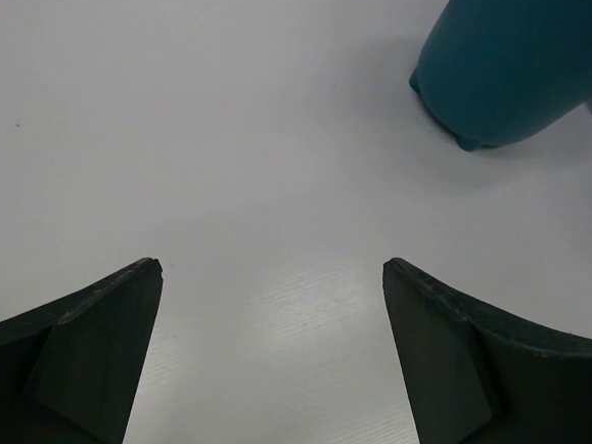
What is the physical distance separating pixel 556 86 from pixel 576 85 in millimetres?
20

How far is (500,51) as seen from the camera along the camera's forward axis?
43.7 cm

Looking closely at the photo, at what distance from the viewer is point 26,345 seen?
0.074m

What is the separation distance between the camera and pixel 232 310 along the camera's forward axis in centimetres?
39.2

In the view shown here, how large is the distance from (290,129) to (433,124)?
21.6 centimetres

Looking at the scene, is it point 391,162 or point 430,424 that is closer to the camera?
point 430,424

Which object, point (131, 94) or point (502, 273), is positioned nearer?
point (131, 94)

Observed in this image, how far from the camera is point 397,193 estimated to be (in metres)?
0.505

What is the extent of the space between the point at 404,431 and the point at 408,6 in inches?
25.27

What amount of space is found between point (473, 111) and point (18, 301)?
21.27 inches

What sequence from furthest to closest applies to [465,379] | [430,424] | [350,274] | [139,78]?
[139,78]
[350,274]
[430,424]
[465,379]

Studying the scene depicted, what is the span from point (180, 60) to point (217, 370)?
0.374 metres

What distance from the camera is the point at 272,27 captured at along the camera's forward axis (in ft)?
1.869

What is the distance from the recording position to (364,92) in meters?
0.563

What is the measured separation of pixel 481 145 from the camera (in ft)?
1.843

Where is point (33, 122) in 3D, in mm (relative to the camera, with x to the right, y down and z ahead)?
(-280, -106, 417)

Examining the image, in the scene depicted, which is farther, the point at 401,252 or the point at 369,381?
the point at 401,252

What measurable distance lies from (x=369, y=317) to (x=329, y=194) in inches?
5.82

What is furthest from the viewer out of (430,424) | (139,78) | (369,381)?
(139,78)

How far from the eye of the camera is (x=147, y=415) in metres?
0.336

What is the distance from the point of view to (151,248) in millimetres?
396

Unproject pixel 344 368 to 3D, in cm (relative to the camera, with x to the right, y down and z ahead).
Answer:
(4.8, 14.6, 39.8)

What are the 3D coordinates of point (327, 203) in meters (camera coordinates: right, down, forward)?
(0.037, -0.022, 0.472)
